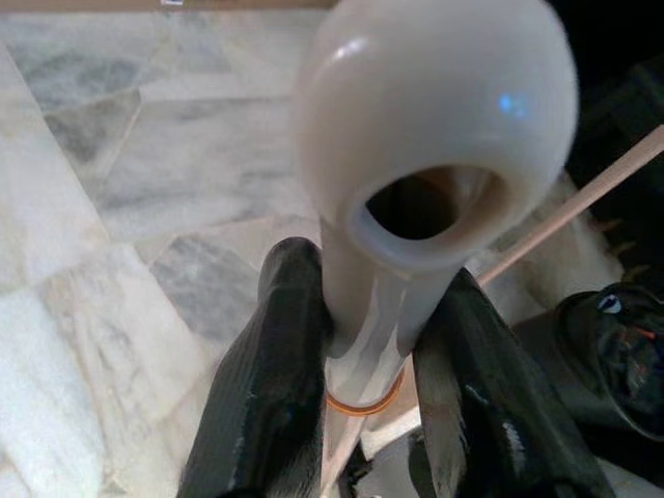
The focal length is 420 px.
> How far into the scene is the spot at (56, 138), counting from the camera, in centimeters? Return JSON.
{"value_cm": 78.2}
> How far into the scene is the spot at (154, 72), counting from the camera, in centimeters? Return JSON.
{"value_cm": 88.4}
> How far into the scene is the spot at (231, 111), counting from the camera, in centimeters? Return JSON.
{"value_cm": 91.9}
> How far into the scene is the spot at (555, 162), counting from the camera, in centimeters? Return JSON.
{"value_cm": 8.2}
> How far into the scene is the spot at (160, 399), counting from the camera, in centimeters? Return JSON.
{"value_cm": 69.2}
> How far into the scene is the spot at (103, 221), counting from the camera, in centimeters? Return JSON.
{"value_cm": 75.9}
